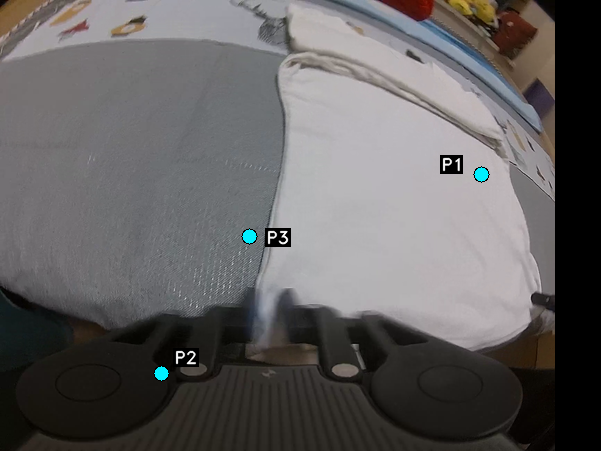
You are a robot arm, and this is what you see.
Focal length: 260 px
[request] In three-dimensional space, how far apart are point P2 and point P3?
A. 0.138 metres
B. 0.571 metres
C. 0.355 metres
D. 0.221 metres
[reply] A.
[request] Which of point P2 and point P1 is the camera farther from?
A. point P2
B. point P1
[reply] B.
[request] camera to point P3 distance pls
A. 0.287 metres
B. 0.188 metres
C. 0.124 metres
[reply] B.
